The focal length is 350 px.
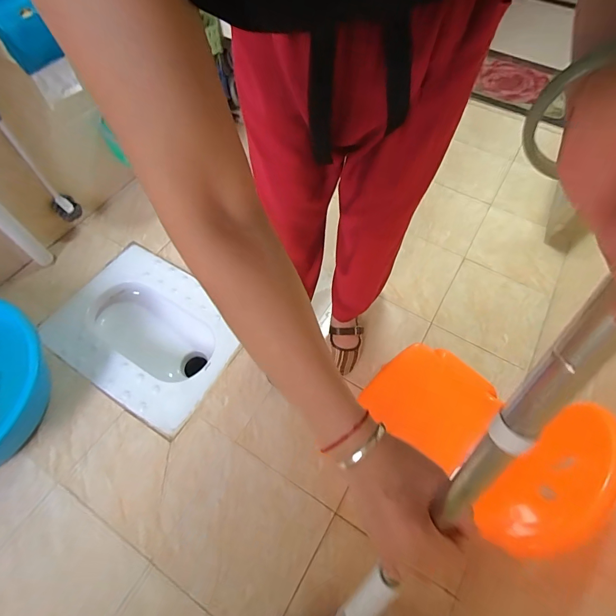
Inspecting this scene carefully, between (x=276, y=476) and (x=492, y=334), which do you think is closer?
(x=276, y=476)

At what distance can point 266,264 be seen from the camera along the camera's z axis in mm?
270

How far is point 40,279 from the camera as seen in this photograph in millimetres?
1086

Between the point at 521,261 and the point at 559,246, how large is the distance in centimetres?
15.2

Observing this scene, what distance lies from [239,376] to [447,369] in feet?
1.78

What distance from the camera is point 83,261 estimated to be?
1151 millimetres

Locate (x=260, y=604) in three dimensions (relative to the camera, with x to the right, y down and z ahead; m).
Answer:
(-0.099, 0.616, 0.732)

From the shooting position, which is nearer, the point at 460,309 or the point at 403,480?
the point at 403,480

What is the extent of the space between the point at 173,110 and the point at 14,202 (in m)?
1.16

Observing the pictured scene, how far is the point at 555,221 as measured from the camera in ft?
3.95

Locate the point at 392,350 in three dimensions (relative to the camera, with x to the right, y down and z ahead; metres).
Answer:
(0.250, 0.124, 1.039)

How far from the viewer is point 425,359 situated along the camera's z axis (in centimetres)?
76.5

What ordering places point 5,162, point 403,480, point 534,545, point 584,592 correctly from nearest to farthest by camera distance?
point 403,480 < point 534,545 < point 584,592 < point 5,162

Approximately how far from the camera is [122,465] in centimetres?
86.7

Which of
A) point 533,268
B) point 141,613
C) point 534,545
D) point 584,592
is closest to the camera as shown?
point 534,545

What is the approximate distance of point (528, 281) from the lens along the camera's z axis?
116.3cm

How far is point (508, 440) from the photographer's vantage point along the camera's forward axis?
0.20 m

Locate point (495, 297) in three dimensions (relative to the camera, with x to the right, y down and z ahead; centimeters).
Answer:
(59.4, -3.4, 111.4)

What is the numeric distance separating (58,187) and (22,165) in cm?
11.4

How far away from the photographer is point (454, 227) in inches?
49.50

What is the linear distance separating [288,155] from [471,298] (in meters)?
0.83

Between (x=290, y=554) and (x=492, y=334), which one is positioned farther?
(x=492, y=334)

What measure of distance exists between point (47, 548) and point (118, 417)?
11.60 inches
